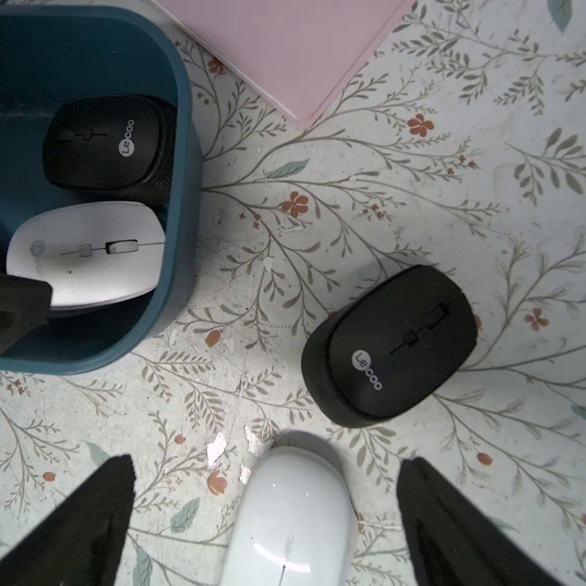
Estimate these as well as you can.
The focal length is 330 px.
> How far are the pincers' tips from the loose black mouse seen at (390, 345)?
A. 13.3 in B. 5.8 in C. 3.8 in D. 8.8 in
C. 3.8 in
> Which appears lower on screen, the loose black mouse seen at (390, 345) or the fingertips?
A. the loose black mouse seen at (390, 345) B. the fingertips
B. the fingertips
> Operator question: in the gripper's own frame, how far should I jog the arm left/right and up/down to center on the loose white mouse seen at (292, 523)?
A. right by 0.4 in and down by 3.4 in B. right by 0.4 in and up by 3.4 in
A. right by 0.4 in and down by 3.4 in
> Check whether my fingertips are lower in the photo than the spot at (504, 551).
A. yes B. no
B. no
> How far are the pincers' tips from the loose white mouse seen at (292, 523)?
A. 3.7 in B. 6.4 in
A. 3.7 in
